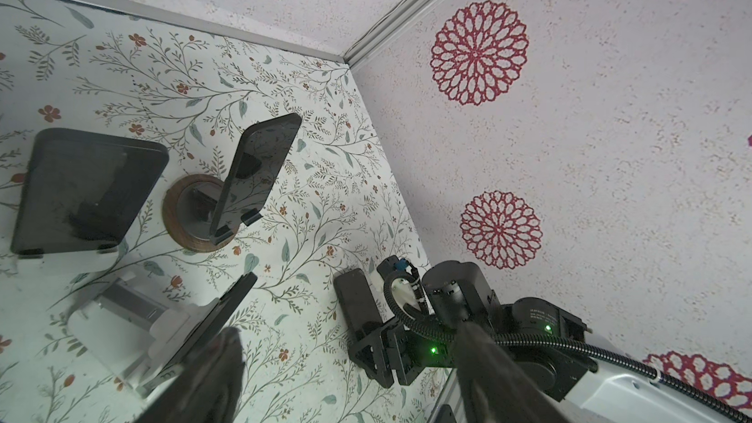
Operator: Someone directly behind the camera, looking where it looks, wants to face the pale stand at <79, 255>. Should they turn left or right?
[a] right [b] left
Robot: [b]
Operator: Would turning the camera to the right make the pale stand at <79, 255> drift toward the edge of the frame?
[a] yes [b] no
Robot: [a]
